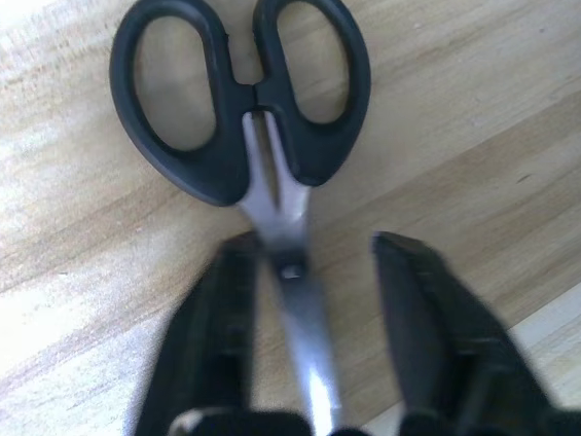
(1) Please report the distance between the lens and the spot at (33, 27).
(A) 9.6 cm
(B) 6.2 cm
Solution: (A)
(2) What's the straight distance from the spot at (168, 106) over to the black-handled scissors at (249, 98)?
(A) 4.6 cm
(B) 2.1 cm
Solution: (B)
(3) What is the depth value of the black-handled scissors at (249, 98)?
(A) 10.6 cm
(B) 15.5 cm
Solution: (A)
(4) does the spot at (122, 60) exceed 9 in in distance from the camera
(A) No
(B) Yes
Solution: (A)
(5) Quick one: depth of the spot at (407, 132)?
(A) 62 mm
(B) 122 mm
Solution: (B)
